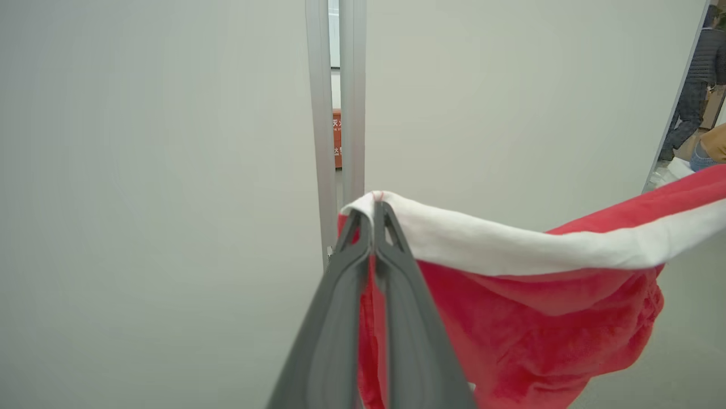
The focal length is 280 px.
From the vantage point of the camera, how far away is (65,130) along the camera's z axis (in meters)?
0.324

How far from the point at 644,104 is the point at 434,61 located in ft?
1.955

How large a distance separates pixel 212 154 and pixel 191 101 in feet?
0.242

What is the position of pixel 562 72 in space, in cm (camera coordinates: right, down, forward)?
(40.5, -24.8, 55.5)

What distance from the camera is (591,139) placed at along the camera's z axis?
0.652 m

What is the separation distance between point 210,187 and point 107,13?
23.6cm

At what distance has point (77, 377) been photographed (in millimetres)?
425

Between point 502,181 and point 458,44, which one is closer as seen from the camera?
point 458,44

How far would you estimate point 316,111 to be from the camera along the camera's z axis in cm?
41.9

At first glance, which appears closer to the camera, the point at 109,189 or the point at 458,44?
the point at 109,189

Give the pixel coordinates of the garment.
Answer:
[539, 306]

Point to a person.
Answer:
(700, 68)

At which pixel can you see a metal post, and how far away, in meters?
[353,113], 0.437 meters

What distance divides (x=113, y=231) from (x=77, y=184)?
7.6cm

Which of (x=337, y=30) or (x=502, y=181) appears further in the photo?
(x=502, y=181)

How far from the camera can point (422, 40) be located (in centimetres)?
43.9

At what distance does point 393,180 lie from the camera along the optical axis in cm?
50.2

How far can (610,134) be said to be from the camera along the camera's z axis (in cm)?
67.0

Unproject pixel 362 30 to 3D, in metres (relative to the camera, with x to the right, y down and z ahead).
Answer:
(-0.004, -0.239, 0.402)

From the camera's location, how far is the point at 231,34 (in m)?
0.353
